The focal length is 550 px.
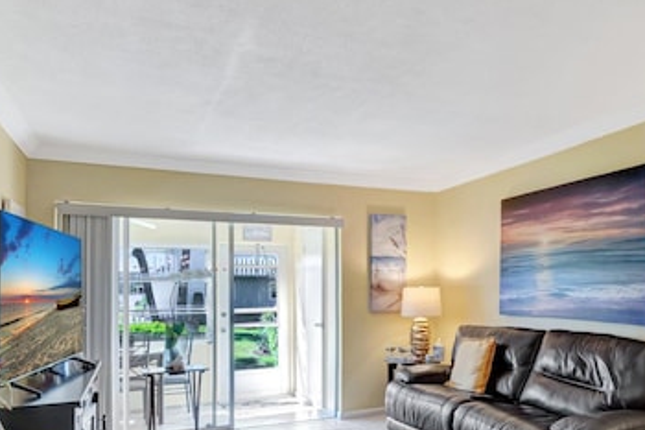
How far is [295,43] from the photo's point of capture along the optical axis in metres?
2.81

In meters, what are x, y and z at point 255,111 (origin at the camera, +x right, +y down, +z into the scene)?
(-0.42, -0.66, 3.85)

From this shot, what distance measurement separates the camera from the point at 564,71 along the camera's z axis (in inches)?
117

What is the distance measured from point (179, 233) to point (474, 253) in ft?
9.25

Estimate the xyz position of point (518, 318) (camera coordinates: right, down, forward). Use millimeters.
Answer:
(1699, 889, 4522)

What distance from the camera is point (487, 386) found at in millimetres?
4054

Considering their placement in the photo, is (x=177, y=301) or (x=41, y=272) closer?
(x=41, y=272)

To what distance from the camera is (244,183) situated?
545 centimetres

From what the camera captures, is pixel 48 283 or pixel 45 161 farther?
pixel 45 161

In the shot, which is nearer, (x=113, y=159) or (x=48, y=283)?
(x=48, y=283)

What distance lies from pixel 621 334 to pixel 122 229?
13.8ft

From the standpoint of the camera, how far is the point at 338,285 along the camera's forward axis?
567 centimetres

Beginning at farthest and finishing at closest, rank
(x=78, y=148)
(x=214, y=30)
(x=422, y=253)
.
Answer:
(x=422, y=253), (x=78, y=148), (x=214, y=30)

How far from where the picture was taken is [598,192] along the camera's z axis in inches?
148

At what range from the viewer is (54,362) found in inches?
132

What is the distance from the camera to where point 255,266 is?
242 inches

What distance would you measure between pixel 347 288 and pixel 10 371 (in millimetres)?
3362

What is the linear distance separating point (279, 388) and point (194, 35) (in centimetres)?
476

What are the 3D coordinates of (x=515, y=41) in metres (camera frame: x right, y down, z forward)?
(0.93, -0.82, 2.65)

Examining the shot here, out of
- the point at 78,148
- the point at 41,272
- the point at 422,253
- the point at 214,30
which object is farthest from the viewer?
the point at 422,253

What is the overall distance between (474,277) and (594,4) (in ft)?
11.0

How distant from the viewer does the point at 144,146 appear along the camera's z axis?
15.9ft

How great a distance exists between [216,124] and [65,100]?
36.2 inches
